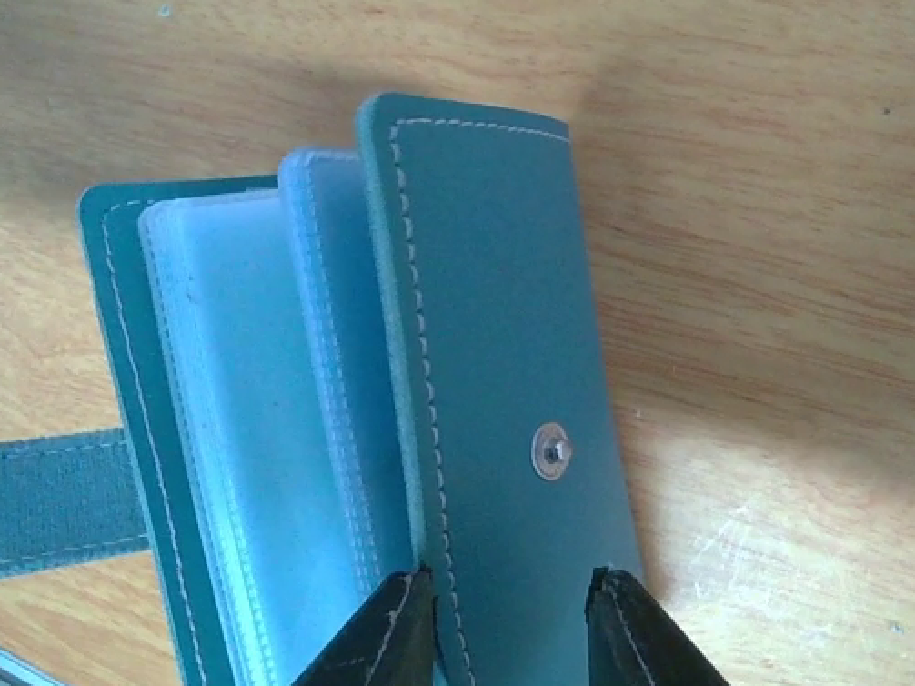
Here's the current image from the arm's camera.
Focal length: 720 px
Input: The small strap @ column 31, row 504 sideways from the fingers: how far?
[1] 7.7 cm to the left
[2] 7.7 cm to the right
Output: [1] 7.7 cm to the left
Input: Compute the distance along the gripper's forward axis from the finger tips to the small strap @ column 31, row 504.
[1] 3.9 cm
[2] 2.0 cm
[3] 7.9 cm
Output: [2] 2.0 cm
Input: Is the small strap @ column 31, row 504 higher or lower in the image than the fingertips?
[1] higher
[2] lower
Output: [1] higher
